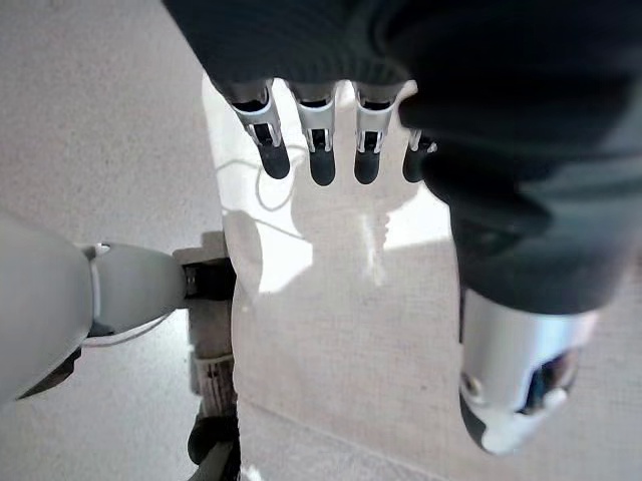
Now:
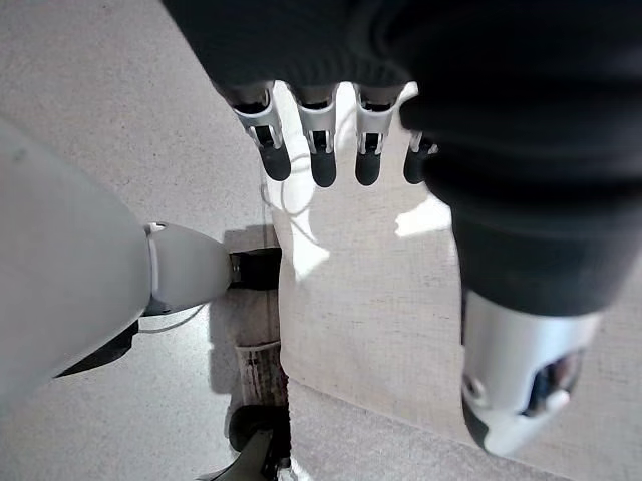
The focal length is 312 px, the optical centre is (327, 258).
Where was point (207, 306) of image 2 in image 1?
[164, 318]
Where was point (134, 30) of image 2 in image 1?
[85, 31]
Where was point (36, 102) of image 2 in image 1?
out of view
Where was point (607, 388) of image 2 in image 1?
hidden
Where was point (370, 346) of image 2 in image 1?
[312, 364]
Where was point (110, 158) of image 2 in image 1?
[58, 165]
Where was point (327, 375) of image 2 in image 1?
[272, 393]
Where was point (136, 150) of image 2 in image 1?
[87, 157]
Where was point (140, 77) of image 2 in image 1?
[91, 80]
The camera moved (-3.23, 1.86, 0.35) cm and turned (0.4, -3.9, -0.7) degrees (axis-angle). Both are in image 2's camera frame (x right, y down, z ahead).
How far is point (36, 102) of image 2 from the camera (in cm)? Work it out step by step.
Match in image 1: out of view, so can't triangulate
Depth ≈ 59.3 cm
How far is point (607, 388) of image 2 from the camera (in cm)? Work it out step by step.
Match in image 1: hidden, so can't triangulate
Depth ≈ 17.1 cm
